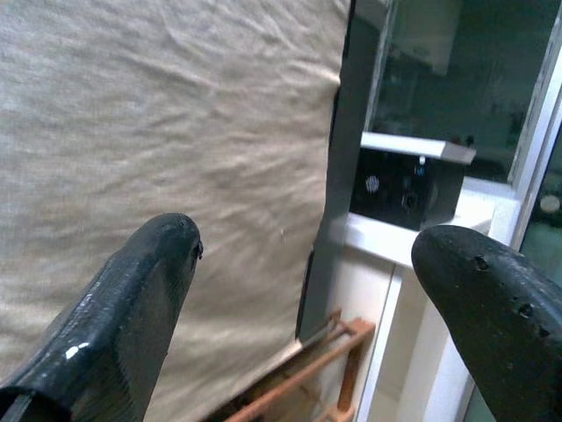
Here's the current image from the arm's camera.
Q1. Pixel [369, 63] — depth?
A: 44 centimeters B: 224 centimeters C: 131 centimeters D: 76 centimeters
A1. A: 44 centimeters

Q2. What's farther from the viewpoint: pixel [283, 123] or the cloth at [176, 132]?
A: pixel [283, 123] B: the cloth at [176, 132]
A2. A: pixel [283, 123]

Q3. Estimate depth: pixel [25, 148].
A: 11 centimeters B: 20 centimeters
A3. B: 20 centimeters

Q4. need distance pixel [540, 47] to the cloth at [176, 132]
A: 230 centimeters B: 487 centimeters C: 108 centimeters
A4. C: 108 centimeters

